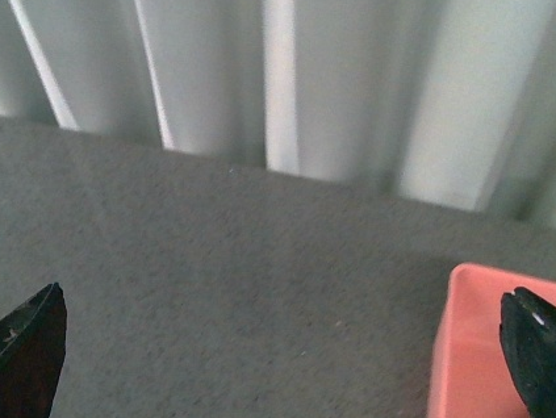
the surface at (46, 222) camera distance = 58.9 cm
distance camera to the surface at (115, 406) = 45.1 cm
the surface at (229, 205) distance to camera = 60.2 cm
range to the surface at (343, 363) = 47.8 cm
